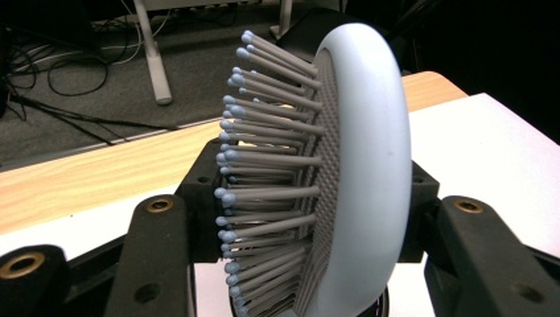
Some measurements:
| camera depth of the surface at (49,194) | 0.303 metres |
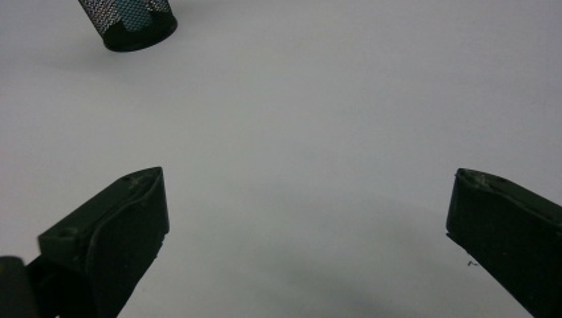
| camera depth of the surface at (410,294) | 0.120 metres |
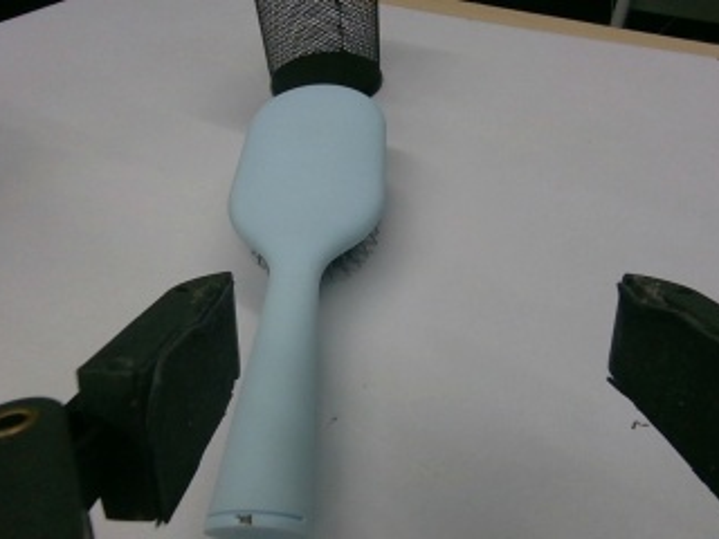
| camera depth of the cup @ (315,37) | 0.302 metres |
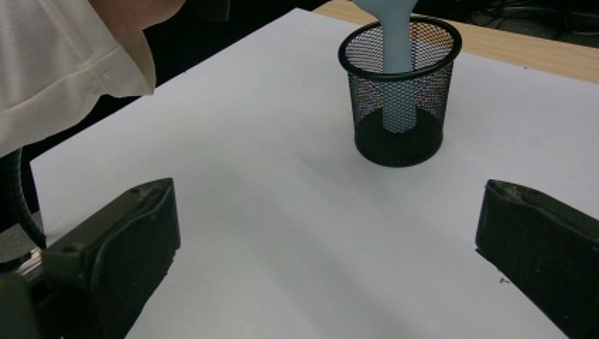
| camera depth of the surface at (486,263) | 0.207 metres |
